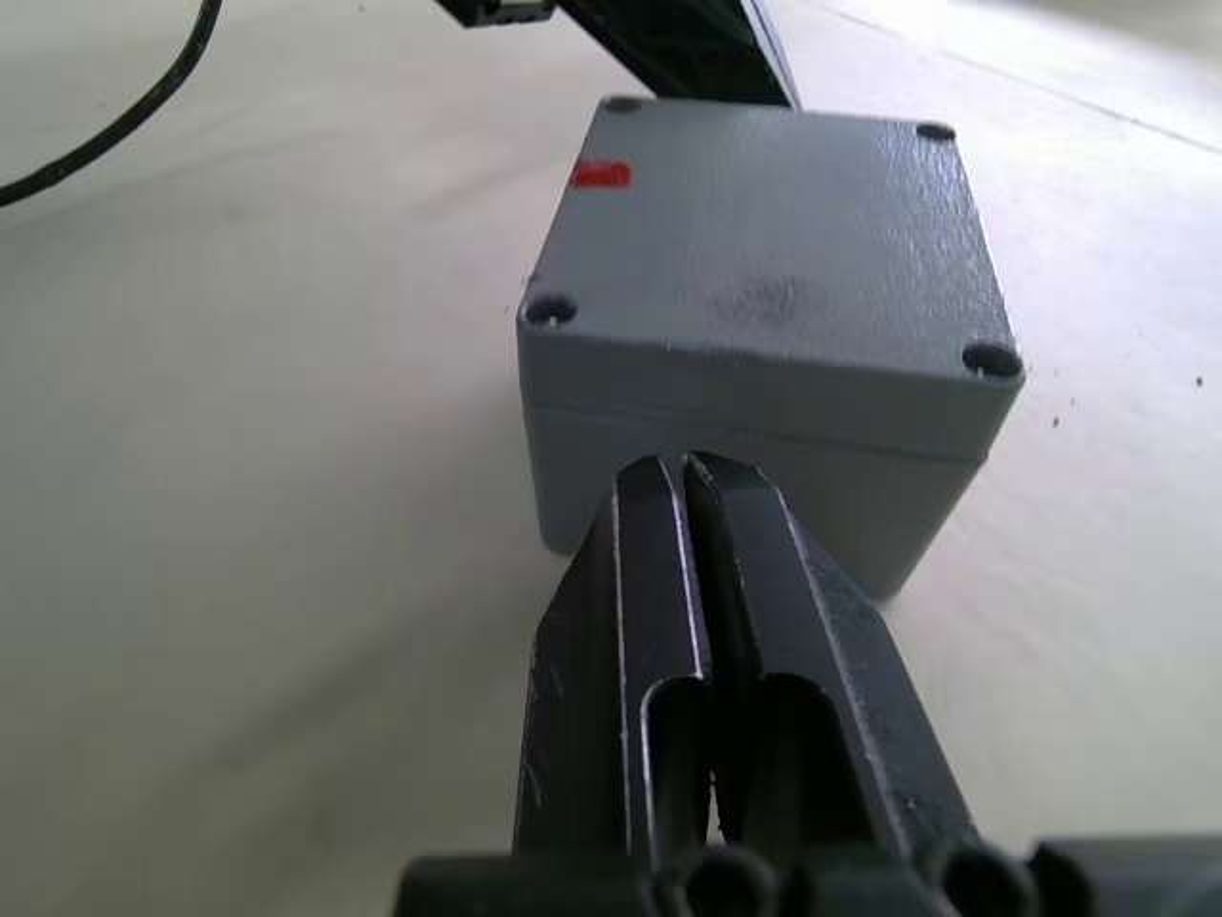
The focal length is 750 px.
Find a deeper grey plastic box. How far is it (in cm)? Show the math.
Pixel: (760, 287)
Edges: (521, 305), (1022, 378)
Apparent size = √((1022 − 521)² + (378 − 305)²) = 506 px
Physical size ≈ 6.7 cm
Distance = focal length × physical size / apparent size = 750 × 6.7 / 506 = 9.9 cm
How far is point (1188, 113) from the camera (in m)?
0.278
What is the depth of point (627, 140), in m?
0.139
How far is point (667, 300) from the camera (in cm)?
10.3
